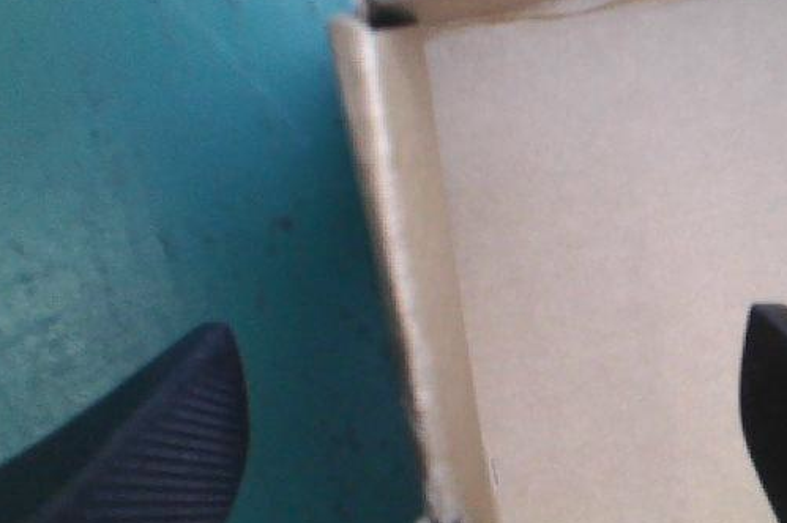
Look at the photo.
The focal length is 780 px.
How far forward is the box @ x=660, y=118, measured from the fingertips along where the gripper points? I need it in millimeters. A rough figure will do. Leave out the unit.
84
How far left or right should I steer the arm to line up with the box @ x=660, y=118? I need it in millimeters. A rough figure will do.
43 to the right
